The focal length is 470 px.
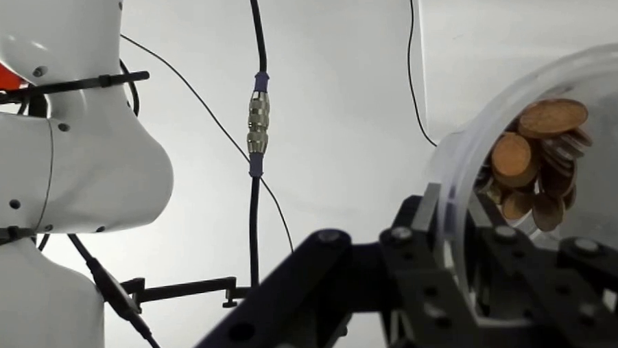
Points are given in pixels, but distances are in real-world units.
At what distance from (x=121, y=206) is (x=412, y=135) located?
4.992 feet

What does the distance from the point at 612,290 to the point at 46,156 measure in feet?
1.477

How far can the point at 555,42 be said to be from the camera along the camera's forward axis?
0.513 m

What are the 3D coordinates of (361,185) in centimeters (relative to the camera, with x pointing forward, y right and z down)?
(189.4, 21.3, 4.7)

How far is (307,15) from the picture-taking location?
195.1cm

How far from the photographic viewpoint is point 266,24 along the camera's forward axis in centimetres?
197.5

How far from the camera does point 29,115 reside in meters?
0.454

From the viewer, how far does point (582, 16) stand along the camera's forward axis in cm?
42.9

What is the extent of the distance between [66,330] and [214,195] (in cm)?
155.9

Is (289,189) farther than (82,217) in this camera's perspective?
Yes

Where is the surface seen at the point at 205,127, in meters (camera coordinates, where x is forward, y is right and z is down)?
(1.992, -0.426, -0.196)

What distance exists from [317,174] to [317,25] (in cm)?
62.3

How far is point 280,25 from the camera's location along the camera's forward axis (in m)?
1.965

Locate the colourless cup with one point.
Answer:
(612, 180)

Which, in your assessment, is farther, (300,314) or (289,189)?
(289,189)

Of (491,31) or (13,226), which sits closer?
(13,226)

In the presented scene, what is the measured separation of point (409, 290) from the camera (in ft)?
0.321

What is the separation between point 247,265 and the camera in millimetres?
1953
